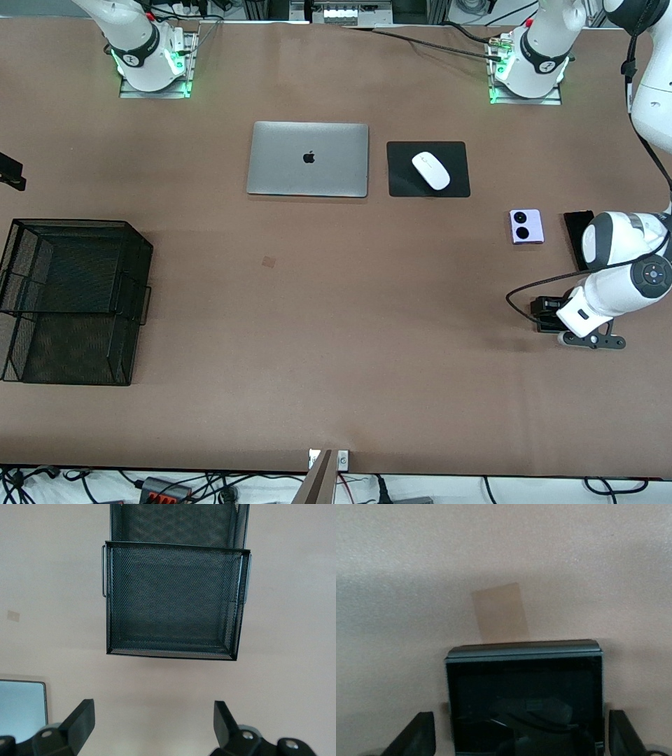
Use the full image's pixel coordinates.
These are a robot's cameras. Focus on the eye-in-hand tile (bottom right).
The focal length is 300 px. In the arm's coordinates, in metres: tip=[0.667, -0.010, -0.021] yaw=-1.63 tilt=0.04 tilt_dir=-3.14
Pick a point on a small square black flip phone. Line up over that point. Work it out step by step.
Small square black flip phone: pixel (524, 712)
Going straight down, the gripper lands at: (523, 716)
Offset right in the image: about 0.003 m
Offset up in the image: about 0.017 m
Image right, in the arm's axes = (cos(yaw), sin(yaw)) = (cos(-1.63), sin(-1.63)) = (-0.059, -0.998)
Image up, in the arm's axes = (-sin(yaw), cos(yaw)) = (0.998, -0.059)
Move = offset right * image right + offset up * image up = 0.003 * (-0.059, -0.998) + 0.017 * (0.998, -0.059) = (0.017, -0.004) m
Target = tip + move = (0.667, -0.010) + (0.017, -0.004) = (0.684, -0.014) m
Distance to move = sqrt(0.017^2 + (-0.004)^2) = 0.017 m
Lined up before the move (within 0.02 m)? 0.017 < 0.02, so yes
